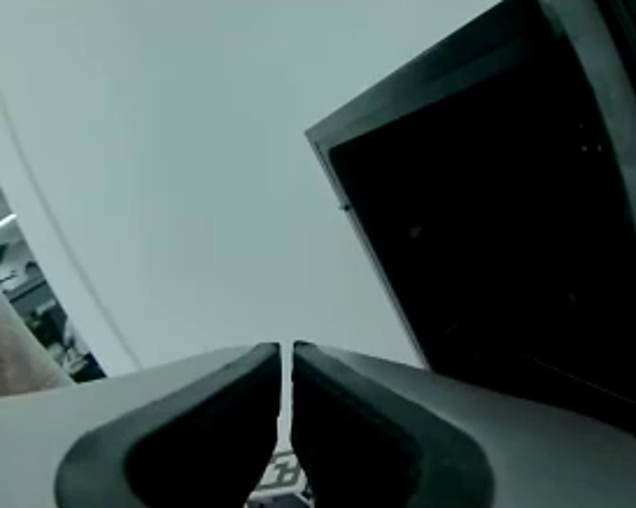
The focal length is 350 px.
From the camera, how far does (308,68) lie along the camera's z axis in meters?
0.930

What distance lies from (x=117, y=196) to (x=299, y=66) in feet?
2.166

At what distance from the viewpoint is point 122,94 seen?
0.853m

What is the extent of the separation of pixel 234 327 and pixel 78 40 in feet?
3.275

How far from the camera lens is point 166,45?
867 millimetres

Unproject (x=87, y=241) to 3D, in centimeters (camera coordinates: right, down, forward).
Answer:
(-65.0, -1.0, 89.2)

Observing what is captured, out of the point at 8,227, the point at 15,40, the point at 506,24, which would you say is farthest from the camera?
the point at 8,227

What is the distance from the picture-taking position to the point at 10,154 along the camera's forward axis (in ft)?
2.530

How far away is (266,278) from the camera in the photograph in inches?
42.61

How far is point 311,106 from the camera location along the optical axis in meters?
0.998

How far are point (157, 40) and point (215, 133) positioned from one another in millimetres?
348

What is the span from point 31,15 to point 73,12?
0.142 m

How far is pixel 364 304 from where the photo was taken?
3.947 feet

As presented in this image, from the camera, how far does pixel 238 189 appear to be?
3.316 ft

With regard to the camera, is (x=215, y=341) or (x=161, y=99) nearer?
(x=161, y=99)

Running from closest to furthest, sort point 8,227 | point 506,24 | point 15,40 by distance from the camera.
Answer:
1. point 506,24
2. point 15,40
3. point 8,227

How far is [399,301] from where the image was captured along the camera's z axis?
0.471 m

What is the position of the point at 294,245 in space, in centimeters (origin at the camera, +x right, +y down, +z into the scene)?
(-7.1, -2.4, 109.2)

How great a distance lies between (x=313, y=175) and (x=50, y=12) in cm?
99.1

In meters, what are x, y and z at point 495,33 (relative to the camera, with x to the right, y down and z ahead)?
(0.097, -0.110, 0.152)

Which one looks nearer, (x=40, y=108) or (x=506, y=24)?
(x=506, y=24)

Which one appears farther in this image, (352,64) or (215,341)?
(215,341)

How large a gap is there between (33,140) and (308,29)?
0.870 m
